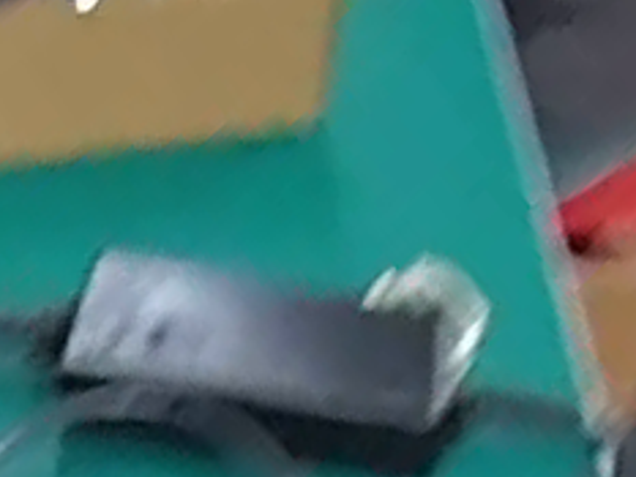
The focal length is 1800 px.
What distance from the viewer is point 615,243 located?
124.1 centimetres

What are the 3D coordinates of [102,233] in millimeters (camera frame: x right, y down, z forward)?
(-77, -2, 634)

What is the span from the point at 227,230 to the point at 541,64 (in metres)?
0.525

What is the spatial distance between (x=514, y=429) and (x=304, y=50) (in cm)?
16.9

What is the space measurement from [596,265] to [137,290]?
71.0 centimetres

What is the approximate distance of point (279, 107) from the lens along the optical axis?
67.1 cm

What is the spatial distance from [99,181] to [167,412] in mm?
128

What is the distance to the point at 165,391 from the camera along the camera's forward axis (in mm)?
543

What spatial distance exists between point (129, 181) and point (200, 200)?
2.7 centimetres

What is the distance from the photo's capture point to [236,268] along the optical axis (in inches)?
25.42

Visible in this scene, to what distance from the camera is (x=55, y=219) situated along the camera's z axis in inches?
24.93

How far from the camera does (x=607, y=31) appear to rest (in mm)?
1136

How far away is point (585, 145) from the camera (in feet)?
3.852

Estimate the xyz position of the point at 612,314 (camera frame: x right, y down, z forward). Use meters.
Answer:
(0.197, 0.051, 1.233)

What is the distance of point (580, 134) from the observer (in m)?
1.168

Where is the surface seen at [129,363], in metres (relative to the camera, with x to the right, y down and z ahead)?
(-0.057, 0.038, 0.546)

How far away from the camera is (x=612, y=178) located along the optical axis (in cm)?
122.7
